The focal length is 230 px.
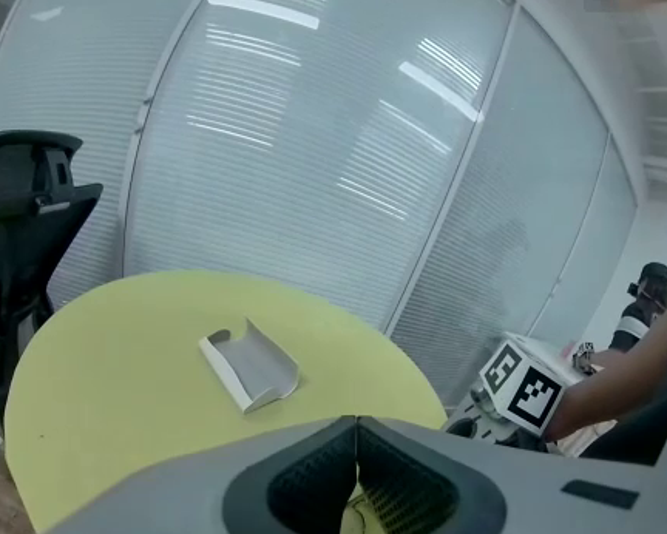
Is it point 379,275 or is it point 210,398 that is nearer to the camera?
point 210,398

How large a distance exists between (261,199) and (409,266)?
58.5 cm

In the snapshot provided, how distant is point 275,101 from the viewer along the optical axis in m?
0.67

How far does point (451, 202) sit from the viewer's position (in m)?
0.82

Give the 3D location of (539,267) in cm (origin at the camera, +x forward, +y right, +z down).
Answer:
(101.0, 112.2, -3.4)

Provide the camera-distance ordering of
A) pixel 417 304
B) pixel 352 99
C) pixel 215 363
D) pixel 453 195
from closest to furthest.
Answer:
pixel 215 363
pixel 352 99
pixel 453 195
pixel 417 304

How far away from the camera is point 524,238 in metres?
0.94

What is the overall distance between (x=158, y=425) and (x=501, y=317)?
4.599 ft

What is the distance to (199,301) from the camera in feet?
1.63

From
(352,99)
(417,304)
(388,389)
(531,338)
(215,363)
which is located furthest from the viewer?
(531,338)

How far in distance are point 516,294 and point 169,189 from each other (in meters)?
1.59

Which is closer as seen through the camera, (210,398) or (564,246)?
(210,398)

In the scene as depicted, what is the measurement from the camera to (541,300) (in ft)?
3.55

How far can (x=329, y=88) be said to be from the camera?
2.220ft

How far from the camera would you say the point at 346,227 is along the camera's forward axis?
0.81 m

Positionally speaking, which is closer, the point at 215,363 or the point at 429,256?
the point at 215,363

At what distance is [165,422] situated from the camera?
21.0cm

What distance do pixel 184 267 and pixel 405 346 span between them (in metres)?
0.95

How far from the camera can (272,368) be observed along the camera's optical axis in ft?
1.18

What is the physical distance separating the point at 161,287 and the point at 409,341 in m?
0.95

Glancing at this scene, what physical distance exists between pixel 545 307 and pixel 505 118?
1123 mm

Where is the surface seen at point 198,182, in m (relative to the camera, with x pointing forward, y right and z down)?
(0.692, -0.428, -0.276)

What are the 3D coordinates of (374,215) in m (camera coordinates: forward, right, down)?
(0.809, 0.141, -0.184)
